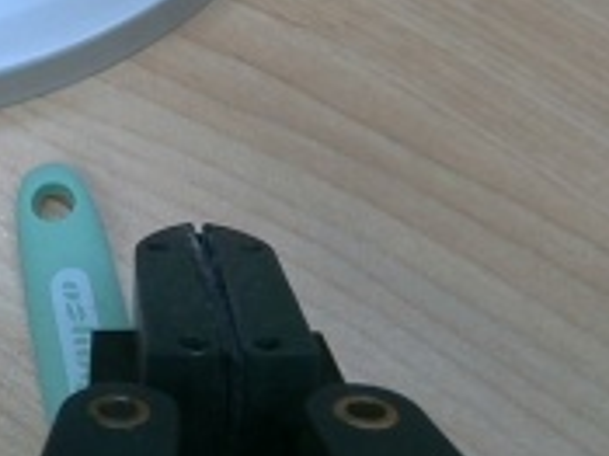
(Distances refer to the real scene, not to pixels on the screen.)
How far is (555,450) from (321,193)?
0.200 feet

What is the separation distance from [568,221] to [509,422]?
0.137 feet

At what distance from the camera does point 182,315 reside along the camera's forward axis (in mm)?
82

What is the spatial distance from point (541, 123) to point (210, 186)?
0.068 metres

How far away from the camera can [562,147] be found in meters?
0.166

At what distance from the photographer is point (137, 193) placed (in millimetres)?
144

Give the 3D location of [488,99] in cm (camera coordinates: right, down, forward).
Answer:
(3.6, -2.6, 16.7)

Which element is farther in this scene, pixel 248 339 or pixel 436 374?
pixel 436 374

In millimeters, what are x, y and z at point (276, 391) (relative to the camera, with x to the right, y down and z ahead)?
(-3, 16, 77)

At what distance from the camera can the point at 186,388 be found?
76mm

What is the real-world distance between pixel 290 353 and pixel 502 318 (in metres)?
0.082

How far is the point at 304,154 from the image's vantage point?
0.154 m

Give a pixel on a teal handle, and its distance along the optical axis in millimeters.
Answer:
(67, 269), 128 millimeters

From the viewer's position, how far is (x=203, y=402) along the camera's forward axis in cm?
7.6

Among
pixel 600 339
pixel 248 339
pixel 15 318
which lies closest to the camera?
pixel 248 339

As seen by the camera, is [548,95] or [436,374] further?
[548,95]

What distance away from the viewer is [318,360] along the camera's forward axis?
0.078 m

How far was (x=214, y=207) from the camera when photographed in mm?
147
